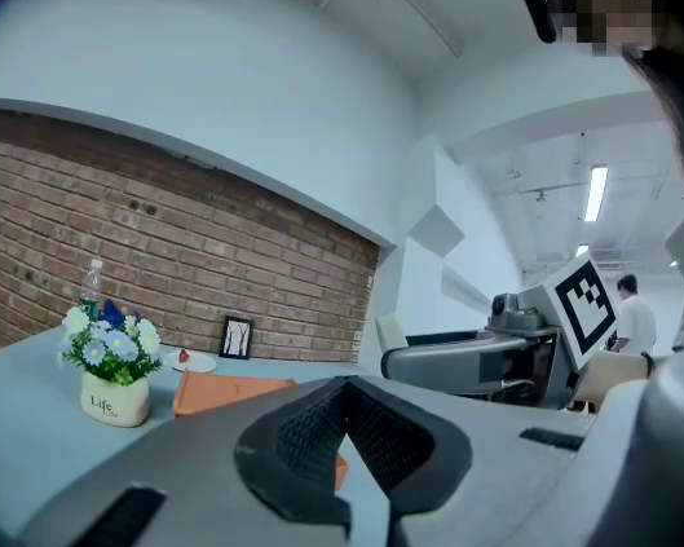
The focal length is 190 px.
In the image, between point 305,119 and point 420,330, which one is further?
point 420,330

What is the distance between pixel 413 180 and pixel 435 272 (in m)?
0.57

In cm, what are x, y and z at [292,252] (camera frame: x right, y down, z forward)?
(-21.4, -9.1, 83.4)

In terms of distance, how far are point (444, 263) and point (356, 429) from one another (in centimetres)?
141.9

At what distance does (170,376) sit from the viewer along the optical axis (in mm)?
356

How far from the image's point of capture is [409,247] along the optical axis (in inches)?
39.52

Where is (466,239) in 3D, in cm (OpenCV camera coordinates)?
(113.9, -31.8, 161.5)

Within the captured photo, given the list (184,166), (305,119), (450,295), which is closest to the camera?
(184,166)

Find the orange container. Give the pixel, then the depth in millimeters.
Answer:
[230,392], 302 millimeters

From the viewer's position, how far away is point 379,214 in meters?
0.97

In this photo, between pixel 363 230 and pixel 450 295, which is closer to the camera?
pixel 363 230

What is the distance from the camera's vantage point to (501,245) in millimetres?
2595

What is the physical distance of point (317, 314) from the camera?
89.0 centimetres

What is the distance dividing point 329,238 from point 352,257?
0.554 feet

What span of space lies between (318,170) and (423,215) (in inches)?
21.97

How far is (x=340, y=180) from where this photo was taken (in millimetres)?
831

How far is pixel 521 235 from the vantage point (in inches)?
120.59

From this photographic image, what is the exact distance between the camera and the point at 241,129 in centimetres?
57.8
